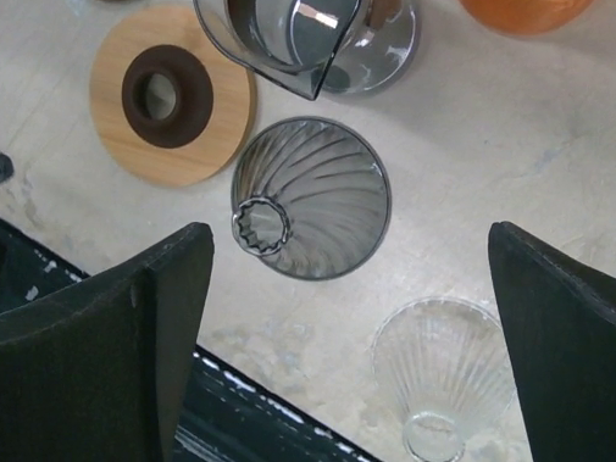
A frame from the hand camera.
<question>How far must the end effector move forward until its tips are level with the smoky grey ribbed dripper at (x=316, y=198) in mm? A rough figure will do. Digits only.</question>
<answer>124</answer>
<question>Relative to where the hand is now, is the smoky grey ribbed dripper at (x=316, y=198) left or right?</question>
<answer>left</answer>
